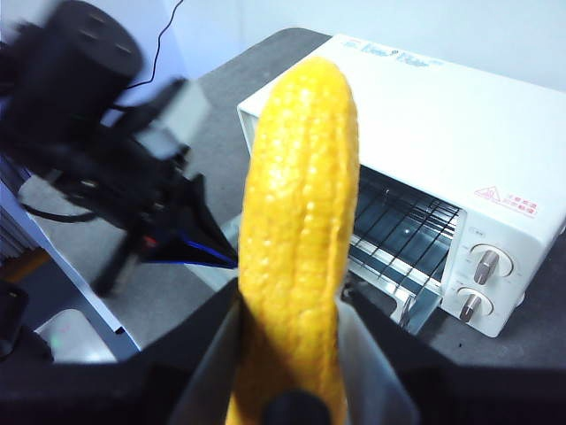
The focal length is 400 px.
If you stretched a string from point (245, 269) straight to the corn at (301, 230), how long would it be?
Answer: 21 mm.
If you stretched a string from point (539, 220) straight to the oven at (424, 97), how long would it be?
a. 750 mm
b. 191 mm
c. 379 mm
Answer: b. 191 mm
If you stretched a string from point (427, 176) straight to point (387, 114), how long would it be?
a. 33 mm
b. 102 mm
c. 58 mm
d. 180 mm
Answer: b. 102 mm
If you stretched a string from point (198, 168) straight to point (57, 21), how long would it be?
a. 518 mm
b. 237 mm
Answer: a. 518 mm
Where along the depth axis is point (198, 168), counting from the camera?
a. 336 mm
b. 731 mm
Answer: b. 731 mm
